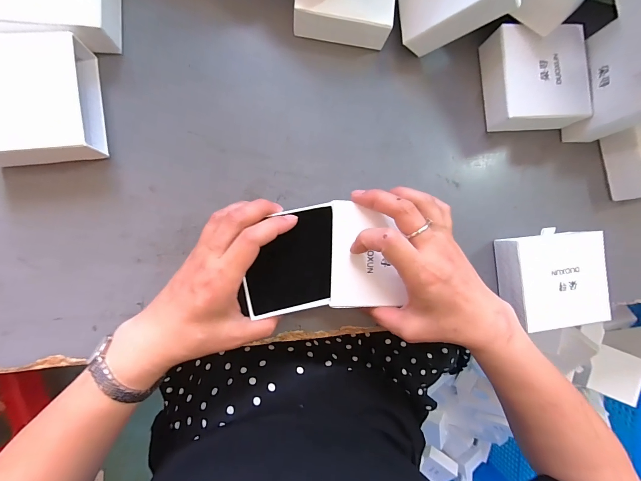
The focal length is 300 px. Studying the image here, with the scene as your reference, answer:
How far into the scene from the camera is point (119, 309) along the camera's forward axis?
27.7 cm

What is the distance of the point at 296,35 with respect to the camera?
0.303 m

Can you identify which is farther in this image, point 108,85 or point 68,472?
point 108,85

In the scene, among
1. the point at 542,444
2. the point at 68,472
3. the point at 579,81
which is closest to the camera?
the point at 68,472

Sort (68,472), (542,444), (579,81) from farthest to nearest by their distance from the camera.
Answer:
(579,81), (542,444), (68,472)

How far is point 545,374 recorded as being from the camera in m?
0.253

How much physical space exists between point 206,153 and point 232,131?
0.111 feet

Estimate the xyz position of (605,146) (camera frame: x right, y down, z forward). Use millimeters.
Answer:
(317, -104, 337)

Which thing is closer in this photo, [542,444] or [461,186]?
[542,444]

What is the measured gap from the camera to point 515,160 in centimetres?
33.9

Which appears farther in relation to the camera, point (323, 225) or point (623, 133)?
point (623, 133)

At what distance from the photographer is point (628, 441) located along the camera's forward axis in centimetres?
65.8

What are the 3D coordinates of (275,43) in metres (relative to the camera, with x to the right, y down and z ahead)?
(-0.045, -0.197, 0.304)

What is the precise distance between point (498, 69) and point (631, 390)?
0.704 metres

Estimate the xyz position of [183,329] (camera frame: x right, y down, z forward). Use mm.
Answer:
(-102, 66, 224)

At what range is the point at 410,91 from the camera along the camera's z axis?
0.316 m

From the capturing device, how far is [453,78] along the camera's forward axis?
322 mm

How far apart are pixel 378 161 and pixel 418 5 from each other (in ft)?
0.477

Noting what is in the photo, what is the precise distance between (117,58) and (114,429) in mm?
330

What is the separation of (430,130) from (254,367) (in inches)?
12.58

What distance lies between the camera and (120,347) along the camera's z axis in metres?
0.232

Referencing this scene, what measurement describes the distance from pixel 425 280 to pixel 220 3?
325 mm

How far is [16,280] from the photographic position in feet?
0.874
